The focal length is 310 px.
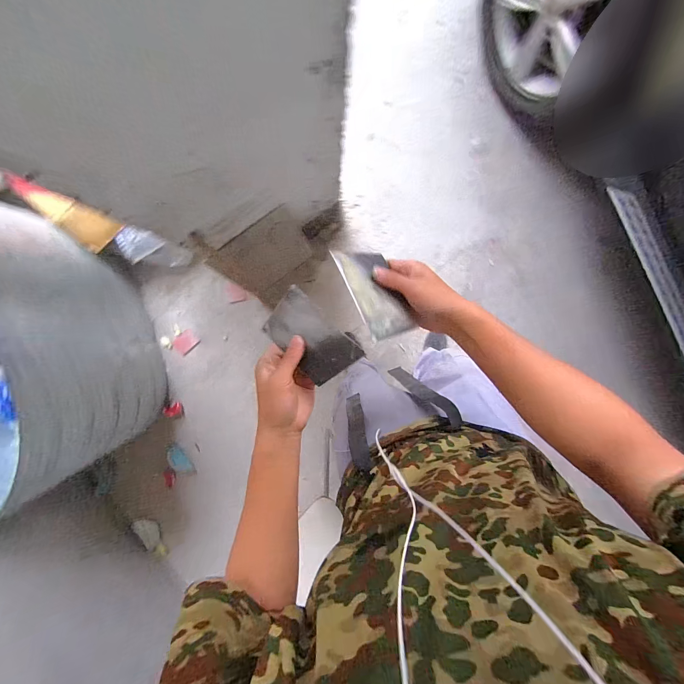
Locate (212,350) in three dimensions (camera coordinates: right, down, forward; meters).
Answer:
(-0.566, 0.037, 1.368)

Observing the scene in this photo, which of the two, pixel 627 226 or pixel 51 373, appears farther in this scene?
pixel 627 226

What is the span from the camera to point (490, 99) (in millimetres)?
1205

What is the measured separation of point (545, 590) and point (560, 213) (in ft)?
4.641

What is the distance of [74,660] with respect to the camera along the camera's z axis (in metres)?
1.052

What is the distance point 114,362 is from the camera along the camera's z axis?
1.043m

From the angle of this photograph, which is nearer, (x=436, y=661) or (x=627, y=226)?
(x=436, y=661)

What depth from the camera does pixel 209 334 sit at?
1354 millimetres

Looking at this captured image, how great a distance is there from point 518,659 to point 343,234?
1336mm

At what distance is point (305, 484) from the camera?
110.1 centimetres

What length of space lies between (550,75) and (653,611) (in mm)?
1442

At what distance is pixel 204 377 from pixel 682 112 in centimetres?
185.2

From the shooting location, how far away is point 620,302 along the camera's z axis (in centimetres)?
123.9

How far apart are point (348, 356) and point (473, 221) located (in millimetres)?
1245

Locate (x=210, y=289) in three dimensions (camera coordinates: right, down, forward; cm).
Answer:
(-55.4, -22.2, 131.4)

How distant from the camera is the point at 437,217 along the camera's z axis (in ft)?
4.380

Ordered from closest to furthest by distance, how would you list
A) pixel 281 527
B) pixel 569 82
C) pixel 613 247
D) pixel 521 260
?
pixel 281 527, pixel 569 82, pixel 613 247, pixel 521 260

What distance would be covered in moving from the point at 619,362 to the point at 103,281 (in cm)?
212.4

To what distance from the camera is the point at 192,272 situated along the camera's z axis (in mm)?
1296

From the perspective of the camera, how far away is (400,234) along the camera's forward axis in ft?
4.408

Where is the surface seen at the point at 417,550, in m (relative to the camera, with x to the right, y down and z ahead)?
(0.062, 0.171, 0.257)

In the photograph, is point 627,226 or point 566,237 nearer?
point 627,226

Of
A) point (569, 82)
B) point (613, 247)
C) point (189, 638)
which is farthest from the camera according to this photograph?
point (613, 247)
